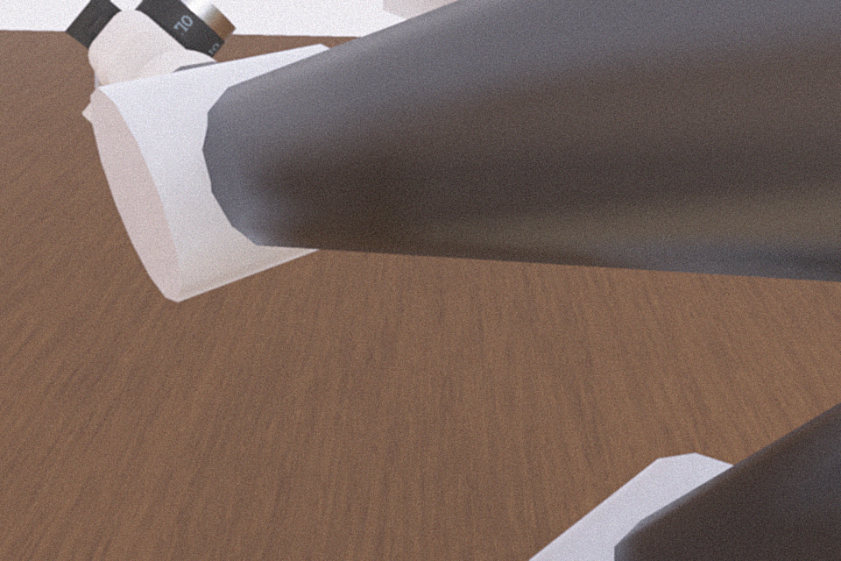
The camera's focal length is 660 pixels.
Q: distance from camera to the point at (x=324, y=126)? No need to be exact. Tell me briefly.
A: In this image, the depth of the point at (x=324, y=126) is roughly 21 centimetres.
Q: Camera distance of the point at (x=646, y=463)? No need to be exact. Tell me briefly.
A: The range from the camera to the point at (x=646, y=463) is 144 centimetres.
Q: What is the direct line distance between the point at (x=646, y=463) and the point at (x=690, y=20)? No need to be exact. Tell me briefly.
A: The 3D distance between the point at (x=646, y=463) and the point at (x=690, y=20) comes to 146 centimetres.
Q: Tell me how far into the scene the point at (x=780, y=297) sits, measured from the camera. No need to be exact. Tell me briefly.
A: Looking through the camera, the point at (x=780, y=297) is about 194 centimetres away.
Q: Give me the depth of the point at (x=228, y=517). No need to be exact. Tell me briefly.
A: From the lens, the point at (x=228, y=517) is about 132 centimetres away.
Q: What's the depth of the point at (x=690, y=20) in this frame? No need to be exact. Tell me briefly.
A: The distance between the lens and the point at (x=690, y=20) is 12 centimetres.
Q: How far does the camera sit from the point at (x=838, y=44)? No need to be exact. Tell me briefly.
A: The depth of the point at (x=838, y=44) is 10 centimetres.
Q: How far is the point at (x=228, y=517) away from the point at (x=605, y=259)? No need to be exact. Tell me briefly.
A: The Euclidean distance from the point at (x=228, y=517) to the point at (x=605, y=259) measures 132 centimetres.
